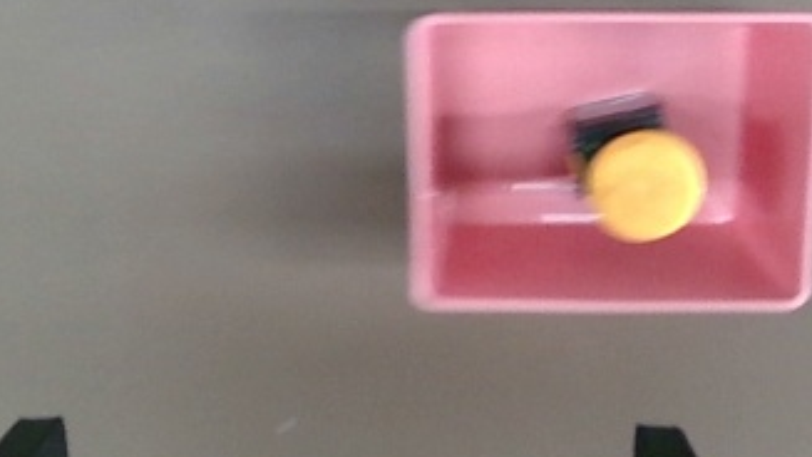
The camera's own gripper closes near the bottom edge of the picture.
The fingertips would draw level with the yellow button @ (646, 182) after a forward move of 169 mm.
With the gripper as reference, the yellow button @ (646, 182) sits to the right.
